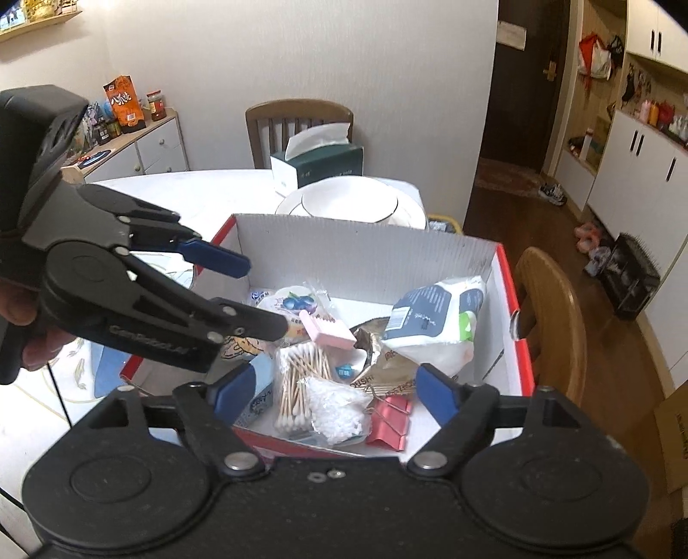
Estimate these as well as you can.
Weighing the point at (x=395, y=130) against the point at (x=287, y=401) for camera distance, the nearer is the point at (x=287, y=401).
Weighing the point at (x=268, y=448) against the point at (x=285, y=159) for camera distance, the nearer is the point at (x=268, y=448).
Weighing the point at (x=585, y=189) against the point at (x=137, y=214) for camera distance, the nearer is the point at (x=137, y=214).
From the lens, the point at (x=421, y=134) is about 1.09 meters away.
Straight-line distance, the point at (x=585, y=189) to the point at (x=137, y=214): 2.69 meters.
